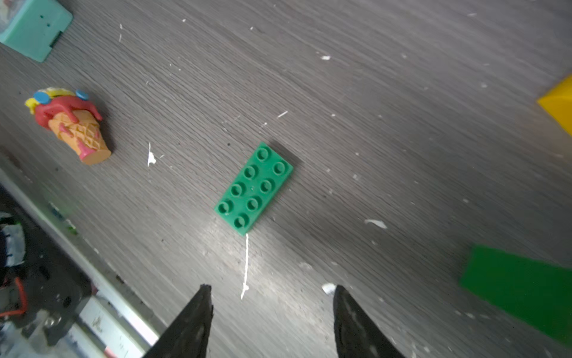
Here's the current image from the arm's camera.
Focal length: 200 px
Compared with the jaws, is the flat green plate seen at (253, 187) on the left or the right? left
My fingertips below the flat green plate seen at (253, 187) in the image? yes
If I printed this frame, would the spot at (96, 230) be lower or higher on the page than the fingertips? higher
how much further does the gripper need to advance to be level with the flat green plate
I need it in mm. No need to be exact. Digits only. 69
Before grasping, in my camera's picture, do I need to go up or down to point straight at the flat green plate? up
